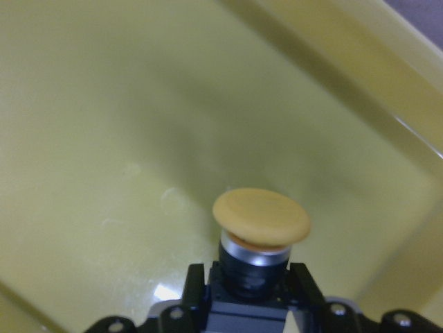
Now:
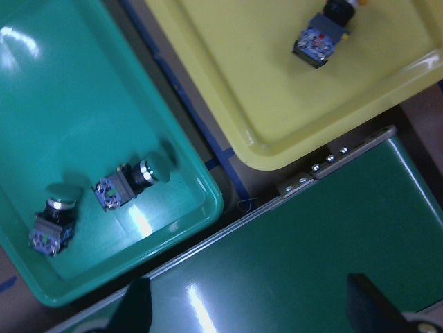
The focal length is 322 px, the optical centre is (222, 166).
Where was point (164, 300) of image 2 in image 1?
out of view
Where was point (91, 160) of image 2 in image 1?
out of view
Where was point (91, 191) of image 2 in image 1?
out of view
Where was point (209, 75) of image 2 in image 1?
out of view
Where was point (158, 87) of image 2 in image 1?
out of view
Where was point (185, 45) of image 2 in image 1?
out of view
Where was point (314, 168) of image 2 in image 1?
out of view
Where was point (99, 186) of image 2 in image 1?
out of view
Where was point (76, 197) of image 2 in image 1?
out of view
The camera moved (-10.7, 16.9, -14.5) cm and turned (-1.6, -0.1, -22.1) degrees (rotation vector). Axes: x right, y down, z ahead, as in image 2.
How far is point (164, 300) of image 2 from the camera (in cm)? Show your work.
In image 1: out of view, so can't triangulate
Estimated depth ≈ 31.1 cm
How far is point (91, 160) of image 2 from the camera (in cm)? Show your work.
In image 1: out of view, so can't triangulate
Estimated depth ≈ 36.8 cm
